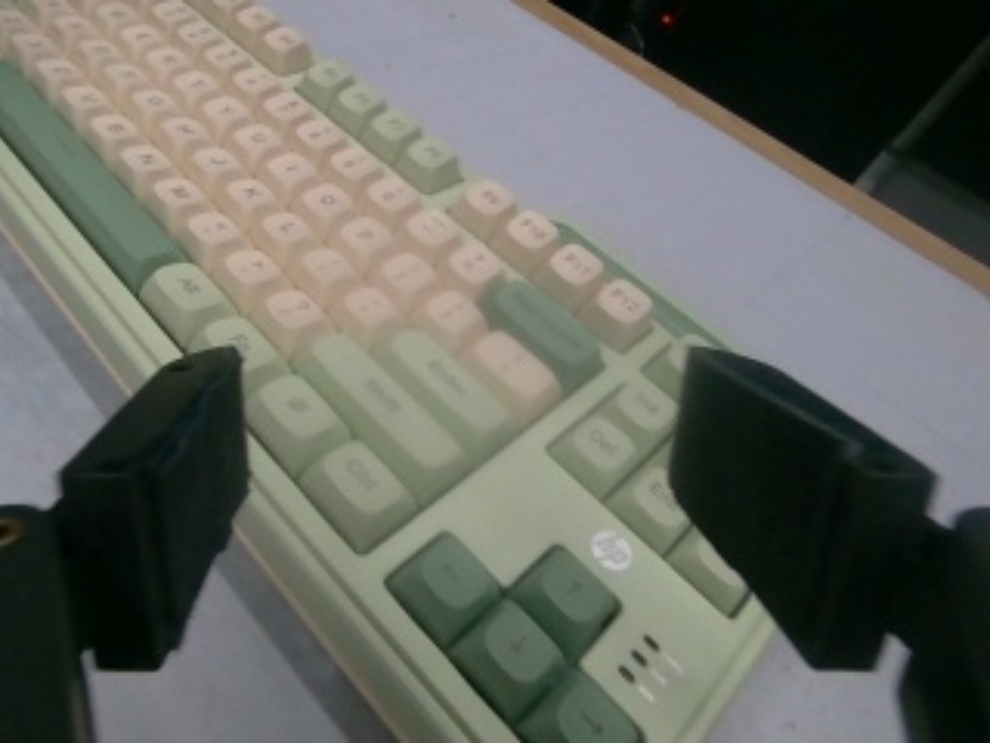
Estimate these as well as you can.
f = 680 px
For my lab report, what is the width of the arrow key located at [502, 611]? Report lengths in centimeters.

About 1.8 centimeters.

